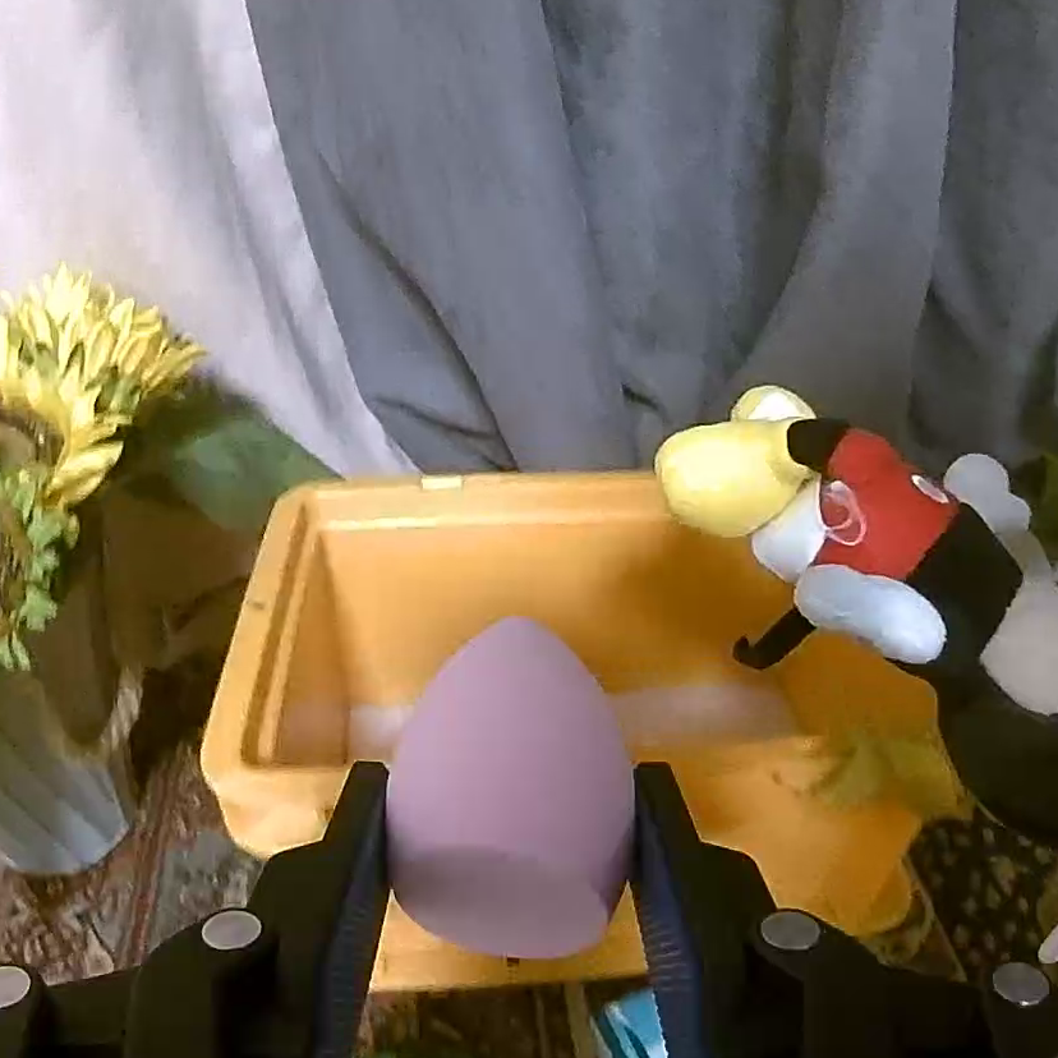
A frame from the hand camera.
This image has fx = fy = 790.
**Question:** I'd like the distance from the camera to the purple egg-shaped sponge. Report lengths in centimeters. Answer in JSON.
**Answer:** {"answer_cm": 10.4}

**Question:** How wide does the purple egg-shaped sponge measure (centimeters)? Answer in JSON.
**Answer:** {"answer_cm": 3.5}

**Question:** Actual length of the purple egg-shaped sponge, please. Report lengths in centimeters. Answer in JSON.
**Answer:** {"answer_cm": 5.3}

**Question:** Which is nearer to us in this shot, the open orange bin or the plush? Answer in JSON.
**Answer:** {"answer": "plush"}

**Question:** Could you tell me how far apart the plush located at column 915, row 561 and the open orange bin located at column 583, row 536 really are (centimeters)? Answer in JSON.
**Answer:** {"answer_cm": 24.6}

